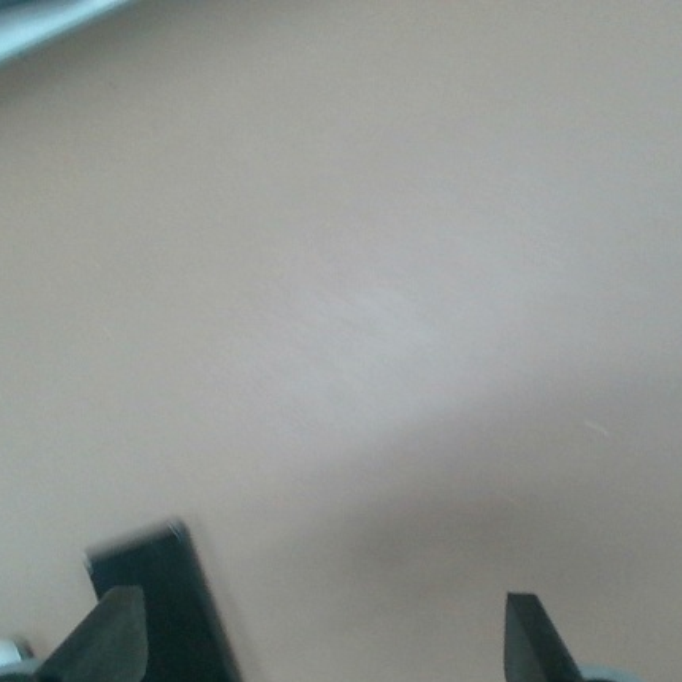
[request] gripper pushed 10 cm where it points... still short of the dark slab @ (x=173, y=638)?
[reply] Yes
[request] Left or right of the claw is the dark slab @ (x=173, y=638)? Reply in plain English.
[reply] Relative to the gripper, the dark slab @ (x=173, y=638) is on the left.
